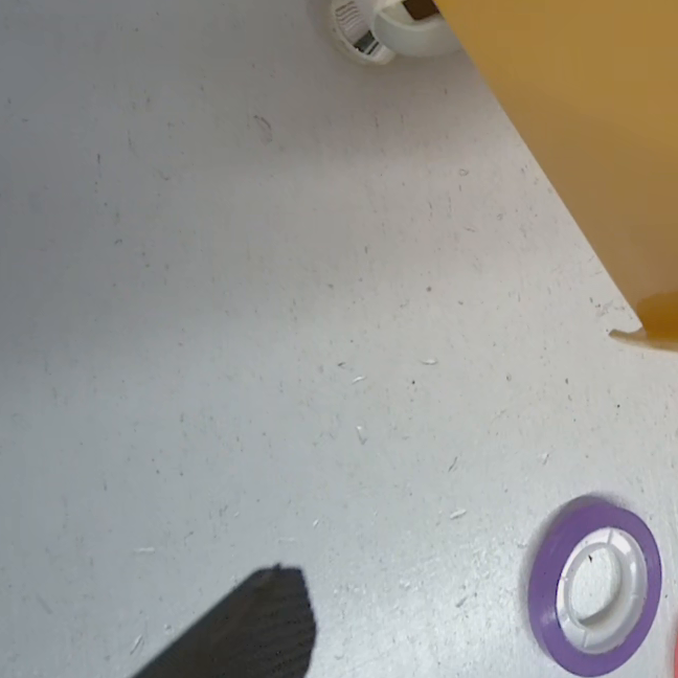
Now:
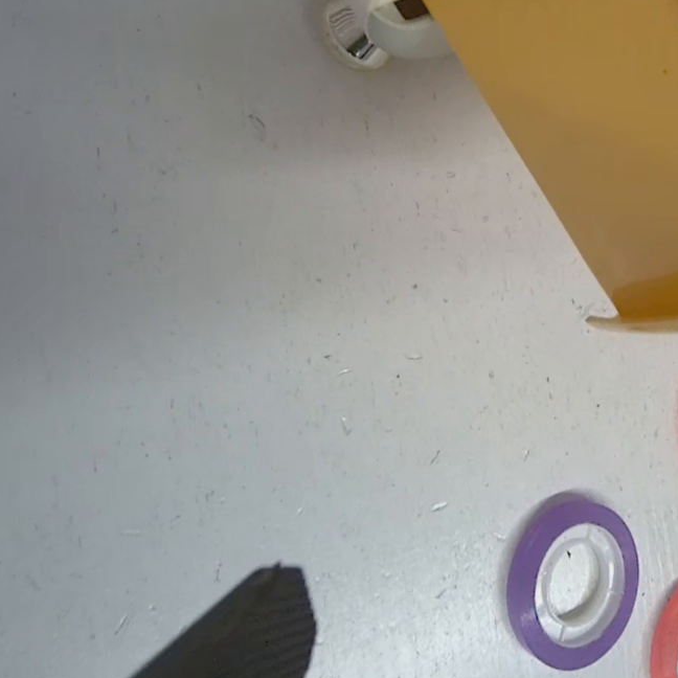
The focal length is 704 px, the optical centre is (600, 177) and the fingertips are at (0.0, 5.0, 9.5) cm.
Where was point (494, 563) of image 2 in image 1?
[515, 570]
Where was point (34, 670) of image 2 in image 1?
out of view
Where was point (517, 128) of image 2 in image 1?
[533, 131]
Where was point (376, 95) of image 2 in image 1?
[385, 93]
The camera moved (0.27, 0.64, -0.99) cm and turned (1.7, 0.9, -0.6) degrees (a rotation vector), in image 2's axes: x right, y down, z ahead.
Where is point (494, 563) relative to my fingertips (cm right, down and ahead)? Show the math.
In image 1: (515, 570)
Lens distortion: small
Corrected for the turn = (515, 570) rotated by (-1.7, -0.9, 0.6) degrees = (498, 598)
Parallax in y = 598 − 563 = 35 px
Pixels from centre = 598 − 177 = 421 px
Depth = (focal length × move down − pixels from centre × move ahead) ÷ parallax = (704 × 0.64 − 421 × (-0.99)) ÷ 35 = (450.56 − (-416.79)) ÷ 35 = 867.35 ÷ 35 = 24.8 cm
Right of the camera ≈ -3.8 cm
Down from the camera ≈ 12.7 cm
Offset = (right, down, depth) − fingertips = (-3.8, 12.7, 24.8) − (0.0, 5.0, 9.5) = (-3.8, 7.7, 15.3) cm
Would closing now pinch that exact spot? no
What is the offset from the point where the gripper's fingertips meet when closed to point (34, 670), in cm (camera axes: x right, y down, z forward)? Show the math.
In image 1: out of view, so can't triangulate
Depth by eye ≈ 17.6 cm
Right of the camera ≈ -14.3 cm
Down from the camera ≈ 11.5 cm
Offset = (right, down, depth) − fingertips = (-14.3, 11.5, 17.6) − (0.0, 5.0, 9.5) = (-14.3, 6.5, 8.1) cm
Would closing now pinch that exact spot? no
